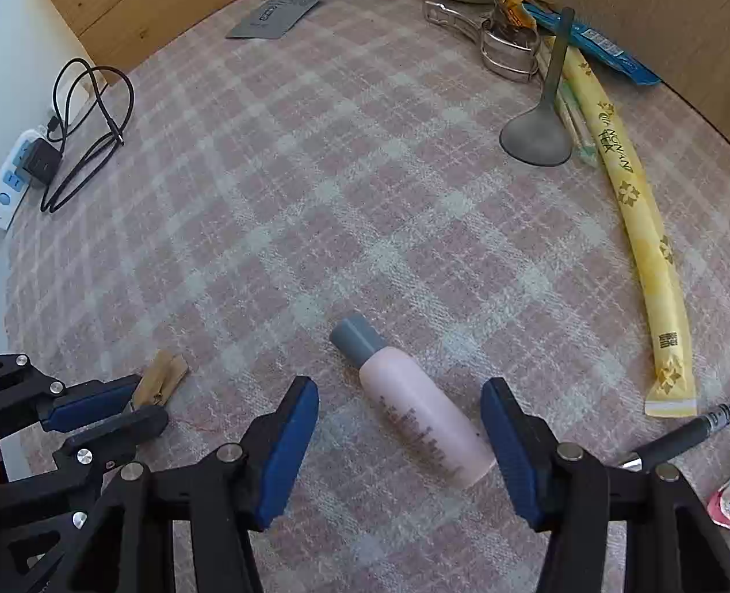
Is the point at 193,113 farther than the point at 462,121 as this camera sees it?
Yes

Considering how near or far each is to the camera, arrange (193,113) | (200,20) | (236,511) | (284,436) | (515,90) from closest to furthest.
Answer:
1. (236,511)
2. (284,436)
3. (515,90)
4. (193,113)
5. (200,20)

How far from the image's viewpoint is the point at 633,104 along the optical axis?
14.9 cm

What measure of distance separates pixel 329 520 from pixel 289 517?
0.017 metres

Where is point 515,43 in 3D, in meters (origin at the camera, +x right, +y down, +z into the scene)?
(0.088, -0.155, 0.160)

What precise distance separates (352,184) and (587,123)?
129 mm

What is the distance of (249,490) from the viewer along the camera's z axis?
7.0 cm

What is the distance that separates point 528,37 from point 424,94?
0.084 m

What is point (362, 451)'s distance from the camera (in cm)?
12.3

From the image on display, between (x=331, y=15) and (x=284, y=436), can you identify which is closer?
(x=284, y=436)

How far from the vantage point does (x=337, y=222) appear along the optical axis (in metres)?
0.155

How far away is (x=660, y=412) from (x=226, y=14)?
483 mm

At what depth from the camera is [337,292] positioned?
14.5 cm

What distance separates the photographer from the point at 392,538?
0.110 metres

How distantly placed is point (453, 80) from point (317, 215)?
0.378 ft

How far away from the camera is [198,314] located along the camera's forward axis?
0.509ft

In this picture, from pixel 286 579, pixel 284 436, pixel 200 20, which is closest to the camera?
pixel 284 436

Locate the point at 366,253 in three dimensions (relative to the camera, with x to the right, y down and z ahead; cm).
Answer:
(0.0, -1.8, 14.8)

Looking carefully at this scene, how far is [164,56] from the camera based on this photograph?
10.68 inches

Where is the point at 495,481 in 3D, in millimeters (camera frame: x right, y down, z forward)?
(46, 68, 110)

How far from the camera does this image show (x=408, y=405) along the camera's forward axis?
107mm

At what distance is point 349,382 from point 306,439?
34 mm
